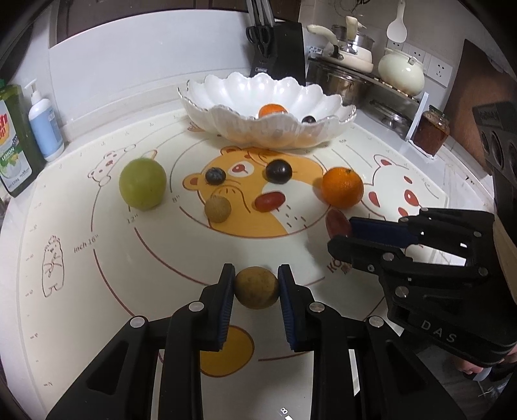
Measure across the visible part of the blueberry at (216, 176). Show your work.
Real size ≈ 2.2 cm
Endpoints: (205, 176), (226, 176)
Apparent size = 226 - 205 = 21 px
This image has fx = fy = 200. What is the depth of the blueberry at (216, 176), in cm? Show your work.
Depth = focal length · real size / apparent size = 200 · 2.2 / 21 = 21.0 cm
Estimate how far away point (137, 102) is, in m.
0.340
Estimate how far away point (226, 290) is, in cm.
9.3
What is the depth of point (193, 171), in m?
0.219
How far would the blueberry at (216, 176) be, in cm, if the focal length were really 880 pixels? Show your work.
Depth = focal length · real size / apparent size = 880 · 2.2 / 21 = 92.2 cm
